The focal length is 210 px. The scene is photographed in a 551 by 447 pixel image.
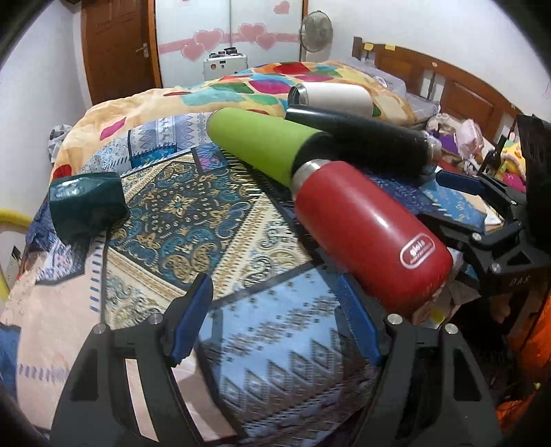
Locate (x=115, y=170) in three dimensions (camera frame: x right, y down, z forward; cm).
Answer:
(-35.7, -11.3, 36.1)

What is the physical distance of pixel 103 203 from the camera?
0.157 m

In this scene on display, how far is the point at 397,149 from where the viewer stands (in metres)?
0.209

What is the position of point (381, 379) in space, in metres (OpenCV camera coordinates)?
(0.031, 0.047, 0.044)

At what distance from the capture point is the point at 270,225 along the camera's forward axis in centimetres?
17.9

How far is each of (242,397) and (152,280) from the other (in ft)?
0.355

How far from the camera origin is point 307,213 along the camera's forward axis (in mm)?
137

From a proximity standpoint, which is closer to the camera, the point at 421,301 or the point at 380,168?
the point at 421,301

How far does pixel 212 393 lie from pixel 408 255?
0.431 ft

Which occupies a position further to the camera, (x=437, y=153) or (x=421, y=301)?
(x=437, y=153)

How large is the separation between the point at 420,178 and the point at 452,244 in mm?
188

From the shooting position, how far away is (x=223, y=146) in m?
0.247

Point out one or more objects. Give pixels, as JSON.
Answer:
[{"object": "wooden headboard", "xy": [447, 90]}]

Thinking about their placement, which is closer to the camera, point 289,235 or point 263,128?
point 289,235

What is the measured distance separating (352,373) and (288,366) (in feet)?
0.134

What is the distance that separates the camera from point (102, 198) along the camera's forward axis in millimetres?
155

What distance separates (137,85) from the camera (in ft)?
5.384

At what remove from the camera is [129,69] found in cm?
144.9
